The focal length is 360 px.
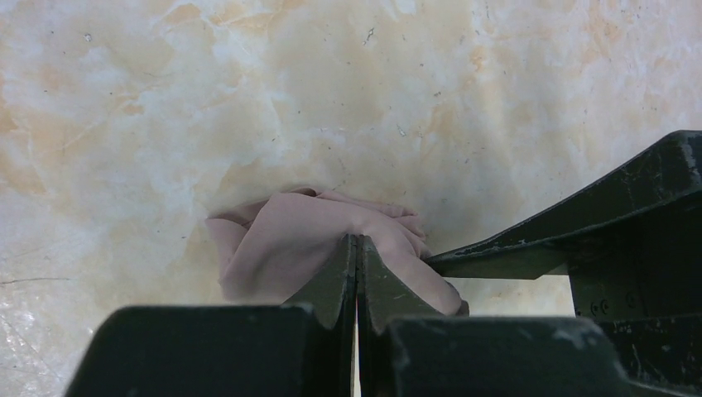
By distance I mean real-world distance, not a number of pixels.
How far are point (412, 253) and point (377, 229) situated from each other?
23 millimetres

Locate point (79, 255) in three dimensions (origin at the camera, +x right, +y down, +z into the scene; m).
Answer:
(-0.105, 0.022, 0.133)

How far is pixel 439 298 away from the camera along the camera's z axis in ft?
0.52

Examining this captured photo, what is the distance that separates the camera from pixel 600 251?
0.473 ft

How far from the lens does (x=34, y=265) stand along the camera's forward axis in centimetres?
12.8

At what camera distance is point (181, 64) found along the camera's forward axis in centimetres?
14.7

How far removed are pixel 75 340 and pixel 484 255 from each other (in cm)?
16.7

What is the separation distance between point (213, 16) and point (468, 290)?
19.4cm

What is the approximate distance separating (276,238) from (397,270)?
5.4 cm

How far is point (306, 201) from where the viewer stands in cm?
14.9

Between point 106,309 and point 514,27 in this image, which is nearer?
point 106,309

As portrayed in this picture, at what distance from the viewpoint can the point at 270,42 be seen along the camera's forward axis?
0.16 metres

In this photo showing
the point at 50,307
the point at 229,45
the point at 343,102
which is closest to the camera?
the point at 50,307

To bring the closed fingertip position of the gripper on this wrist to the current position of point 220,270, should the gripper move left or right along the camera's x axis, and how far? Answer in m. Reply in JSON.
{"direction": "left", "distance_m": 0.056}

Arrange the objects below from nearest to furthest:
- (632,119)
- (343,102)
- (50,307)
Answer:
1. (50,307)
2. (343,102)
3. (632,119)

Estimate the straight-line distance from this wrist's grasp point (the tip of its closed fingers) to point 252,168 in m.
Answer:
0.06

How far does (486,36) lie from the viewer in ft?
0.71

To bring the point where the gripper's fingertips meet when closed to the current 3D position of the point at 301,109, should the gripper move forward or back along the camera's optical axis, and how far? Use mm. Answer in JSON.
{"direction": "forward", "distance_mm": 20}

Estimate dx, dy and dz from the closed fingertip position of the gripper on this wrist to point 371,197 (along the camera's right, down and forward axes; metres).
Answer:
(0.007, -0.020, 0.035)

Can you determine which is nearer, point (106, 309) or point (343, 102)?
point (106, 309)

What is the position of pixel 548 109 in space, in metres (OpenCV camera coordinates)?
(0.129, -0.060, 0.240)

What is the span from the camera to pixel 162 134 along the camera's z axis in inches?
5.70

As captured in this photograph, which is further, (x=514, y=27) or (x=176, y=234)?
(x=514, y=27)

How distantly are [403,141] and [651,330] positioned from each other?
12.8 centimetres

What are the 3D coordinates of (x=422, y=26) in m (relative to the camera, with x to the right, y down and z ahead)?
(0.036, -0.096, 0.197)

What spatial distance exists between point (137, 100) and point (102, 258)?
6.3 centimetres

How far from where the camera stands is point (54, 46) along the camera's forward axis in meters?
0.13
